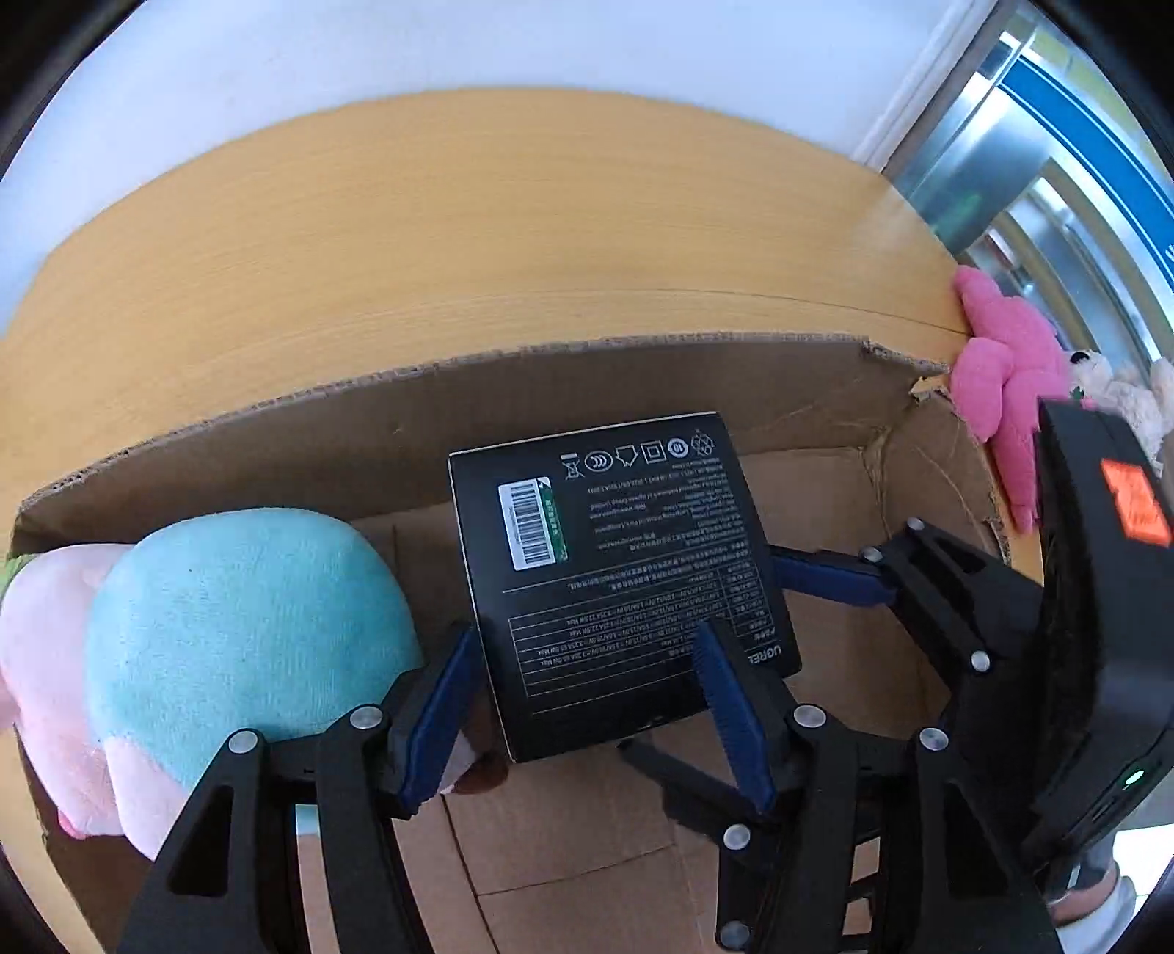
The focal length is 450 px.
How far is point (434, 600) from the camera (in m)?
0.164
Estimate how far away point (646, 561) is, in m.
0.135
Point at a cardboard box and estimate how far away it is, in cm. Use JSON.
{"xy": [569, 859], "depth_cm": 13.8}
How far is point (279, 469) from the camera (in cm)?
12.3
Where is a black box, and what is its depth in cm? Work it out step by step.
Pixel: (601, 541)
Edge pixels: (585, 430), (658, 724)
Span in pixels = sqrt((658 - 585)^2 + (724 - 430)^2) = 303 px
Actual span: about 9.5 cm
Distance from the camera = focal length * actual span / span in pixels = 450 * 9.5 / 303 = 14.1 cm
